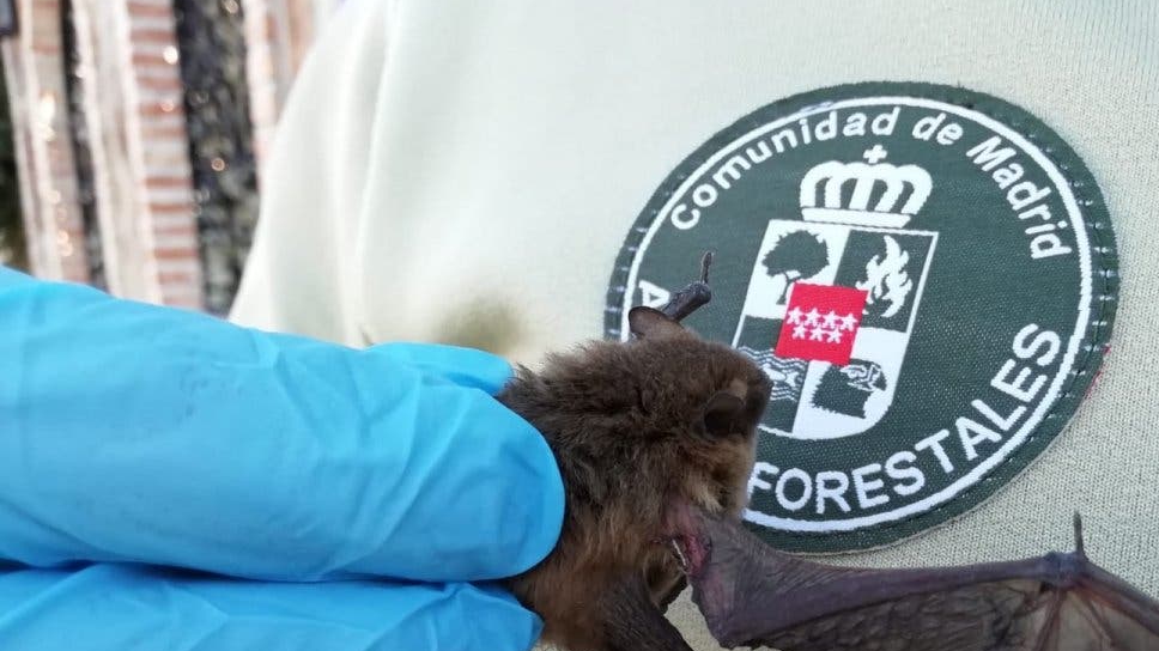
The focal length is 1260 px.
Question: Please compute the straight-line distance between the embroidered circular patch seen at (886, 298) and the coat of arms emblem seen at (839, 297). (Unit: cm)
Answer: 0.7 centimeters

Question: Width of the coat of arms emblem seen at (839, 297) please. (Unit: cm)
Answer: 2.5 centimeters

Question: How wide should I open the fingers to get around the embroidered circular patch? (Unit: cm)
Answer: 6.3 centimeters

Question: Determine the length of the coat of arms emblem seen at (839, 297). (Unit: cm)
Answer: 4.4 centimeters

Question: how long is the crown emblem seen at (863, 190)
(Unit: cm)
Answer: 1.9 centimeters

